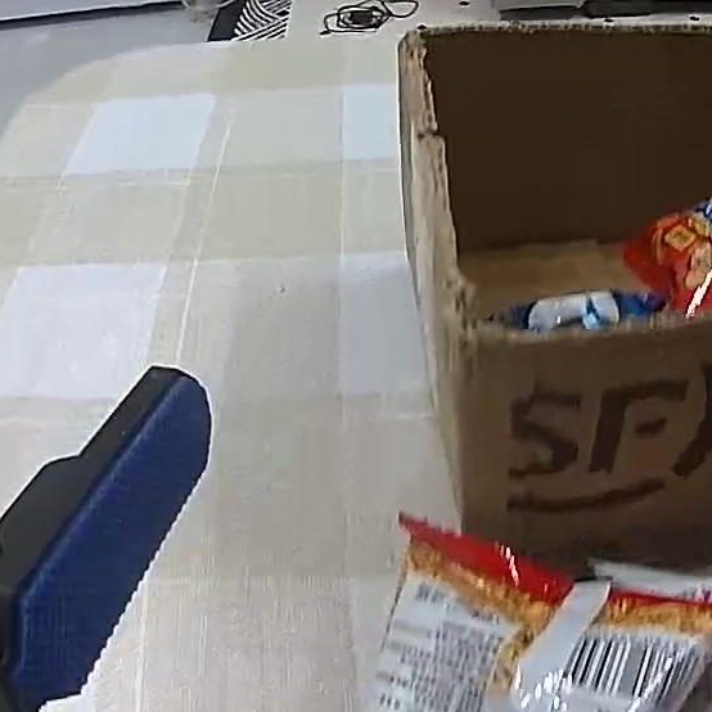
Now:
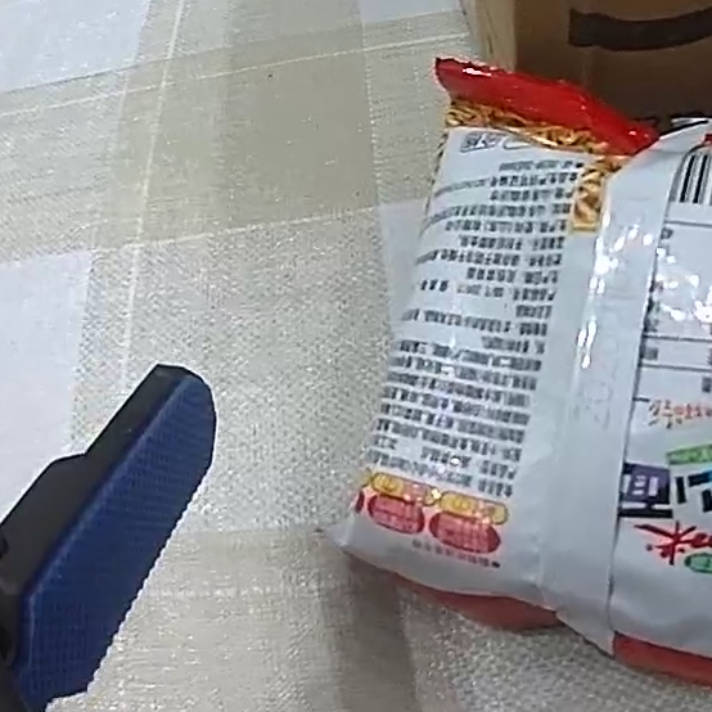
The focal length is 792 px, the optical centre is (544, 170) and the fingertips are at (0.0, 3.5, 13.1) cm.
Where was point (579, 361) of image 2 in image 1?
out of view
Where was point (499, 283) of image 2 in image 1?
[437, 711]
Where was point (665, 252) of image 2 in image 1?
out of view
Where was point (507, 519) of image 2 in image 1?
out of view
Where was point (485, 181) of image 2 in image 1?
[431, 633]
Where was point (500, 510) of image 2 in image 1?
out of view
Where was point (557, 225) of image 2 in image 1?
[480, 682]
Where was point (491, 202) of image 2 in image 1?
[435, 651]
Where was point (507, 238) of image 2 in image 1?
[444, 681]
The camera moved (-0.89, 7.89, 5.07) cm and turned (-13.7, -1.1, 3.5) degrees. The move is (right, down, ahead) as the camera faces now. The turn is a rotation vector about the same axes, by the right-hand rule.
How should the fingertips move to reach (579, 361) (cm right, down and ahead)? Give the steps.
Match in image 1: out of view, so can't triangulate
Depth by eye ≈ 15.2 cm
Right of the camera = (x - centre x) * depth / focal length = (579 - 544) * 15.2 / 792 = 0.7 cm
Down from the camera = (y - centre y) * depth / focal length = (361 - 170) * 15.2 / 792 = 3.7 cm
Offset = (right, down, depth) - fingertips = (0.7, 3.7, 15.2) - (0.0, 3.5, 13.1) = (0.7, 0.2, 2.1) cm
Would the fingertips close on that exact spot? no
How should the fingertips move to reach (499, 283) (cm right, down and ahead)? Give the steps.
Match in image 1: (437, 711)
Lens distortion: too large to triangulate
Depth by eye ≈ 16.6 cm
Right of the camera = (x - centre x) * depth / focal length = (499 - 544) * 16.6 / 792 = -0.9 cm
Down from the camera = (y - centre y) * depth / focal length = (283 - 170) * 16.6 / 792 = 2.4 cm
Offset = (right, down, depth) - fingertips = (-0.9, 2.4, 16.6) - (0.0, 3.5, 13.1) = (-0.9, -1.1, 3.5) cm
Would the fingertips close on that exact spot? no
